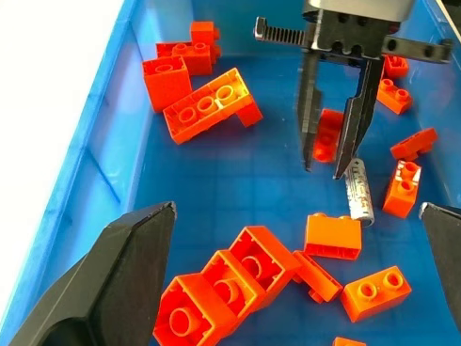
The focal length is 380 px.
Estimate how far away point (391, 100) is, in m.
0.28
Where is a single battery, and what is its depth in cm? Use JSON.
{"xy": [358, 189], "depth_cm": 22.1}
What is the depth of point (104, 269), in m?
0.07
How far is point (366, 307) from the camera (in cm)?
17.8
